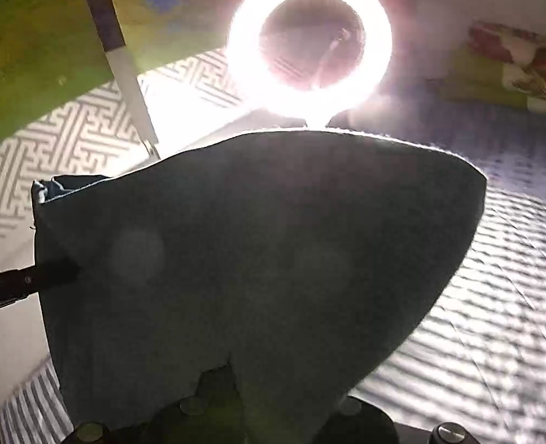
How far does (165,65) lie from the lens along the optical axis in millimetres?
520

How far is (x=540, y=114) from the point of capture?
78.2cm

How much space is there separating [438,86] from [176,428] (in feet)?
4.220

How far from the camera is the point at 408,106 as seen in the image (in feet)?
3.595

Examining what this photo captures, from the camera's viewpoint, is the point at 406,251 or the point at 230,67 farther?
the point at 230,67

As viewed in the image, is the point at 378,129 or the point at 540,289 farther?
the point at 378,129

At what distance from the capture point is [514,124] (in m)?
0.762

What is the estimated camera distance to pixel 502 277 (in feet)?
1.227

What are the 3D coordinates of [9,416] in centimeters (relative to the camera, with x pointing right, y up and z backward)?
(-46.0, -32.6, -37.8)

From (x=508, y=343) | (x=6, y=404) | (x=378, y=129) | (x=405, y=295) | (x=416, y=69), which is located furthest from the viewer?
(x=416, y=69)

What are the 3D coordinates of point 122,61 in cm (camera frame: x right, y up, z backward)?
(-23.9, 26.4, -46.5)

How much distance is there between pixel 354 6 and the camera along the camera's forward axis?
0.456 metres

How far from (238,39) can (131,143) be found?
0.245 metres

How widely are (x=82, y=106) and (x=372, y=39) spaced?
1.562 feet

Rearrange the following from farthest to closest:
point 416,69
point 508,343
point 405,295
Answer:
point 416,69, point 508,343, point 405,295

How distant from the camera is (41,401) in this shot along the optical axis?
0.401 m

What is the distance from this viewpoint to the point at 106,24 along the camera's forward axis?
1.400ft

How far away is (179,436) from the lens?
62 mm

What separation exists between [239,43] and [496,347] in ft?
1.763

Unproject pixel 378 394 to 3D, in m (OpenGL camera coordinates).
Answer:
(0.110, -0.176, -0.307)

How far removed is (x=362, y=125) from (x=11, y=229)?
3.157ft

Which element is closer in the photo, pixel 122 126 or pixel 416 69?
pixel 122 126

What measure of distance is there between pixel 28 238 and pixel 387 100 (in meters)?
1.157
